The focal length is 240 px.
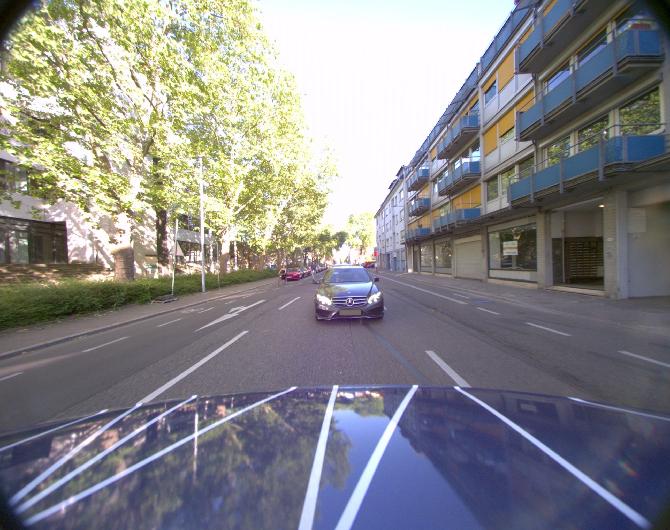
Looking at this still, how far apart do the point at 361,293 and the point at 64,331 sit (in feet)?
28.5

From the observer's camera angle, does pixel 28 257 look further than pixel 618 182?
Yes

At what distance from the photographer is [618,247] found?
7.25 metres

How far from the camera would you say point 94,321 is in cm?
814

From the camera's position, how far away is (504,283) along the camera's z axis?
12491 mm

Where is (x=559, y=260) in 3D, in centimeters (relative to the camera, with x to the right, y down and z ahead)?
(931, -31, 982)

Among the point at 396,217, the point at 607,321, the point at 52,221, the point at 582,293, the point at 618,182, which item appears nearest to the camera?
the point at 607,321

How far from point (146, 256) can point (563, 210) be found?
27606 millimetres

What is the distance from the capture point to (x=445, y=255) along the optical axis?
25783 mm

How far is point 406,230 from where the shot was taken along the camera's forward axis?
30.4m

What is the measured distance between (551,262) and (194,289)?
18250mm

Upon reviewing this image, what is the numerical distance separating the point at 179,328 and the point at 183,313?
3071mm

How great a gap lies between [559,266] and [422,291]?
580 cm

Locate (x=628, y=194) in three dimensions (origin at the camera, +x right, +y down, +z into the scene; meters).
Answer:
(8.88, -2.22, 7.15)

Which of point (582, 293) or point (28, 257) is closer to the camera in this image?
point (582, 293)

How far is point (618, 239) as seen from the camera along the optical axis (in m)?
7.24

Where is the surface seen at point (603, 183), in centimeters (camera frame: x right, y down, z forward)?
(718, -225, 633)

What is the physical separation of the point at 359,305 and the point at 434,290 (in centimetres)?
945

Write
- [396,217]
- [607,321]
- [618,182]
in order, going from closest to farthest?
[607,321] → [618,182] → [396,217]

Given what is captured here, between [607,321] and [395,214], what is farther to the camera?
[395,214]

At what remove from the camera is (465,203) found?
16.2 m

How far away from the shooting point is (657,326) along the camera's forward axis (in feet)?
17.4

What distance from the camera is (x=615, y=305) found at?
721 cm
